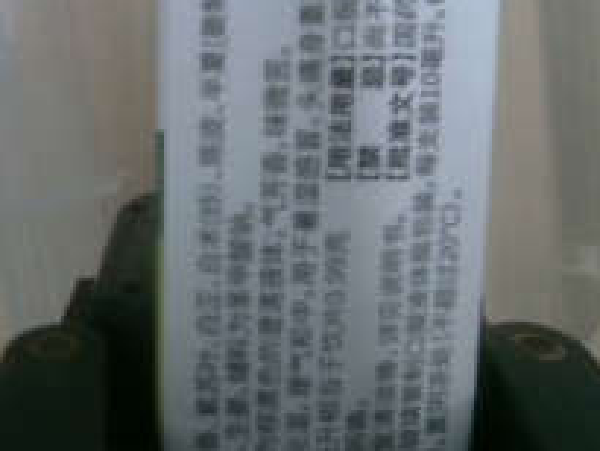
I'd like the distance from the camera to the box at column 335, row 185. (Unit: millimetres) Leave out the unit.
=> 63
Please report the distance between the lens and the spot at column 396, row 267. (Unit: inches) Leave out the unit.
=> 2.6
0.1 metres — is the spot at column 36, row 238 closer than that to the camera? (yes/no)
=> no
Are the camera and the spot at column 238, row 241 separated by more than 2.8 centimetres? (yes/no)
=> yes
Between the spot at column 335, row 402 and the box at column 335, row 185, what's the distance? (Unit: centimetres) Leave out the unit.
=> 2.3
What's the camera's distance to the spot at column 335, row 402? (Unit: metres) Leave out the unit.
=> 0.067
